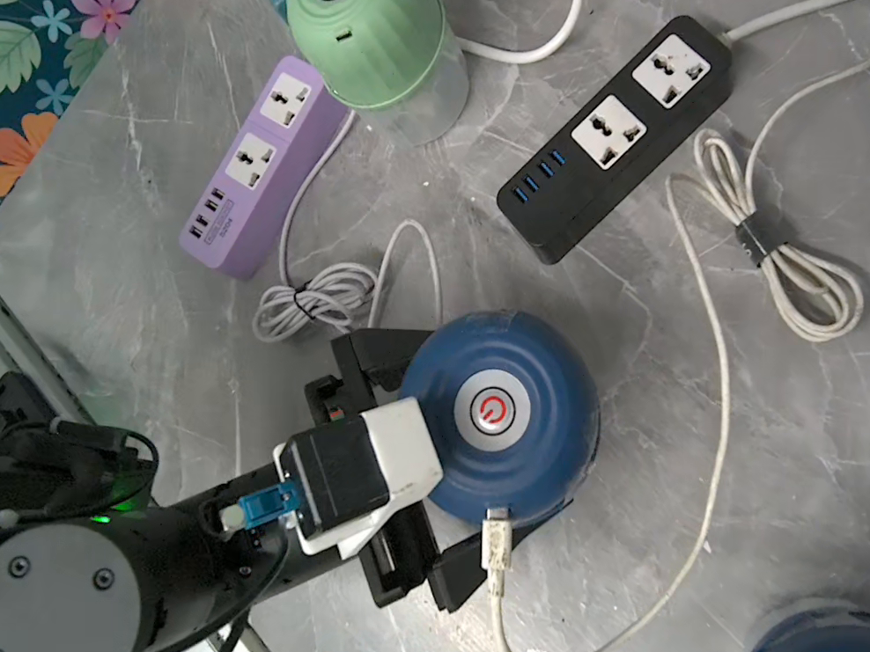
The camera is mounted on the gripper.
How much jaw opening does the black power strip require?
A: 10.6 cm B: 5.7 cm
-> B: 5.7 cm
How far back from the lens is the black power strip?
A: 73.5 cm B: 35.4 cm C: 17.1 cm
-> B: 35.4 cm
